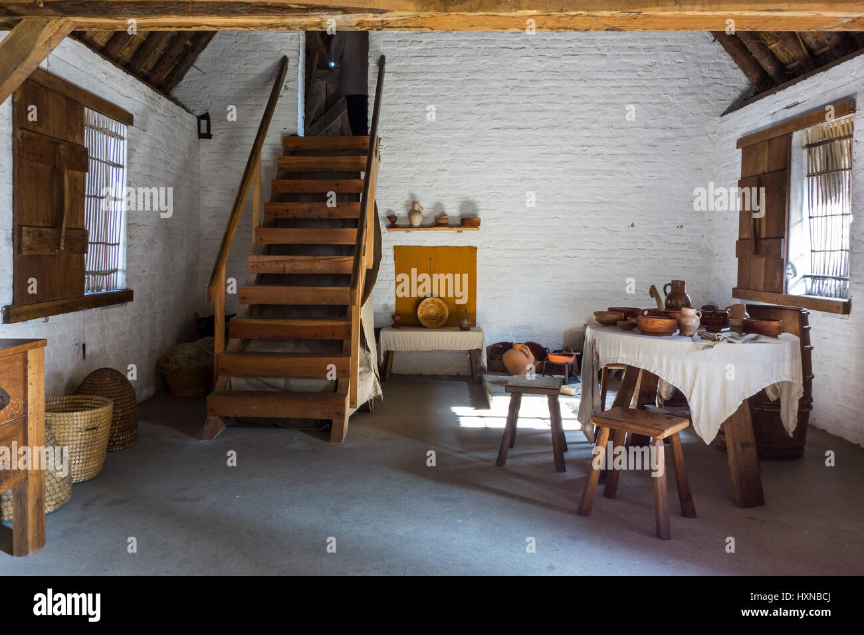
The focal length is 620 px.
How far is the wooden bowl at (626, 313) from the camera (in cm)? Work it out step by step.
Edge pixels: (608, 310), (642, 311)
True size ≈ 23.7 cm
Apparent size = √((642 - 608)² + (311 - 310)²) = 34 px
Depth = focal length × true size / apparent size = 620 × 23.7 / 34 = 432.2 cm
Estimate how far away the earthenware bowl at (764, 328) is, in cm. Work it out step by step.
Edge pixels: (742, 326), (782, 329)
True size ≈ 24.1 cm
Apparent size = √((782 - 742)² + (329 - 326)²) = 40 px
Depth = focal length × true size / apparent size = 620 × 24.1 / 40 = 373.6 cm
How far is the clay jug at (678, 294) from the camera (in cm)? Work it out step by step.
Edge pixels: (677, 279), (677, 310)
True size ≈ 20.0 cm
Apparent size = 310 - 279 = 31 px
Depth = focal length × true size / apparent size = 620 × 20.0 / 31 = 400.0 cm
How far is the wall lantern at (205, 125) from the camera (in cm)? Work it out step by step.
Edge pixels: (203, 113), (207, 139)
True size ≈ 30.9 cm
Apparent size = √((207 - 203)² + (139 - 113)²) = 26 px
Depth = focal length × true size / apparent size = 620 × 30.9 / 26 = 736.8 cm
